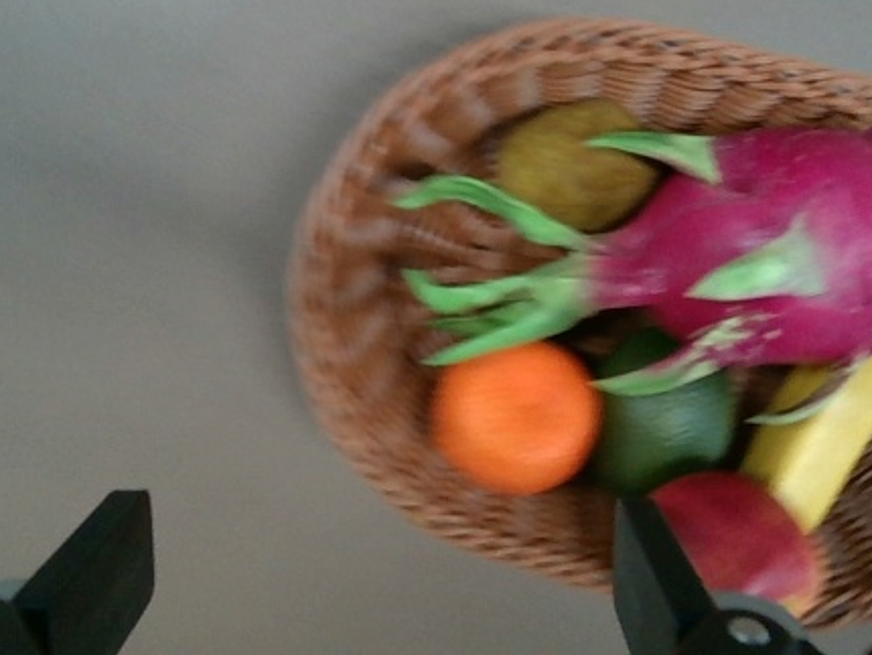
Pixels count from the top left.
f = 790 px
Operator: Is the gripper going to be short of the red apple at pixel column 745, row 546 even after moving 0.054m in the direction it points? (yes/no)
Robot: yes
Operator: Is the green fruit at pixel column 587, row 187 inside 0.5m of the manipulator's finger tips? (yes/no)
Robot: yes
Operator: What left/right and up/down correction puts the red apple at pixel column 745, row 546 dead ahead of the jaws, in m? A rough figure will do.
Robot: right by 0.13m; down by 0.06m
